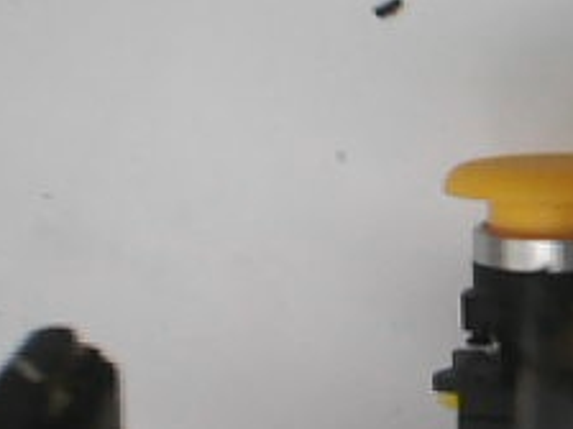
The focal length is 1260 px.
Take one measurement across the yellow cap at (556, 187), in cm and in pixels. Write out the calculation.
Physical size ≈ 1.6 cm
Edges: (556, 154), (556, 238)
Size in pixels = 238 − 154 = 84 px
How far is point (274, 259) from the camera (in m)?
0.254
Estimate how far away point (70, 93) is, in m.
0.269
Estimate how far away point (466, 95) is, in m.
0.243
